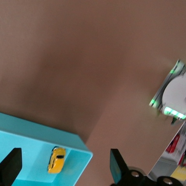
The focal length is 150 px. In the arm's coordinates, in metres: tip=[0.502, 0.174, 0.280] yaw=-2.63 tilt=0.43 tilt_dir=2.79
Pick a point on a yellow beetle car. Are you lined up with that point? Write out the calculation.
Yellow beetle car: at (56, 160)
Where the gripper would land: (42, 78)
Offset right in the image ≈ 0.011 m
Offset up in the image ≈ -0.264 m
Image right, in the arm's axes = (cos(yaw), sin(yaw)) = (cos(-2.63), sin(-2.63)) = (-0.872, -0.490)
Image up, in the arm's axes = (-sin(yaw), cos(yaw)) = (0.490, -0.872)
Move = offset right * image right + offset up * image up = 0.011 * (-0.872, -0.490) + (-0.264) * (0.490, -0.872) = (-0.139, 0.225) m
New position = tip + move = (0.502, 0.174) + (-0.139, 0.225) = (0.363, 0.399) m
Distance to move = sqrt((-0.139)^2 + 0.225^2) = 0.264 m
Lined up (within 0.02 m)? 0.264 >= 0.02, so no
